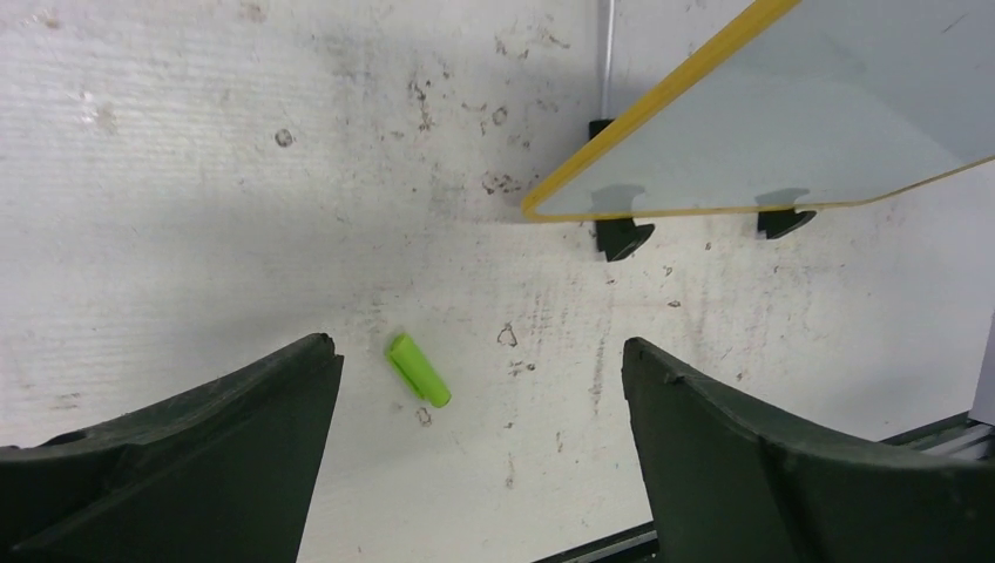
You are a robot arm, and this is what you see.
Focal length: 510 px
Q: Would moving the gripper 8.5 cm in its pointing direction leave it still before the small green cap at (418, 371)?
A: No
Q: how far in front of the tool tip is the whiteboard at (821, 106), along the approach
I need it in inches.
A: 3.1 in along the approach axis.
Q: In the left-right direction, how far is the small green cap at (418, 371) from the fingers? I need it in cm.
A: Estimate: 3.1 cm left.
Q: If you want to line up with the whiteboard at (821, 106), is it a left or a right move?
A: Pretty sure it's right.
